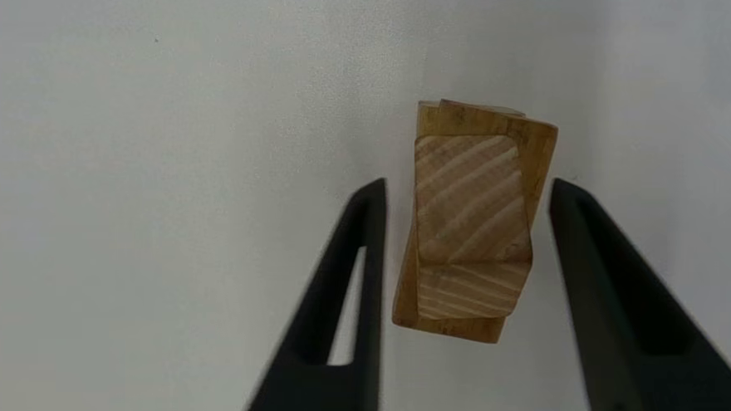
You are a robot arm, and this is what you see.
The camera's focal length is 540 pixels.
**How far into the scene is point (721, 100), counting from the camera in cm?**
The camera is 15.8 cm from point (721, 100).

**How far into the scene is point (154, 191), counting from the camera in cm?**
18.5 cm from the camera.

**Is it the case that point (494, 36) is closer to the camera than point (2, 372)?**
Yes

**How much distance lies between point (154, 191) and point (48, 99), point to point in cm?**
That's roughly 4.2 cm.

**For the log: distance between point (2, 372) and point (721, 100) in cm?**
26.4 cm

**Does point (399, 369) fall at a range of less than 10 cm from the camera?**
No

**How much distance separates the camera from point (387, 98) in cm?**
That's 17.0 cm.

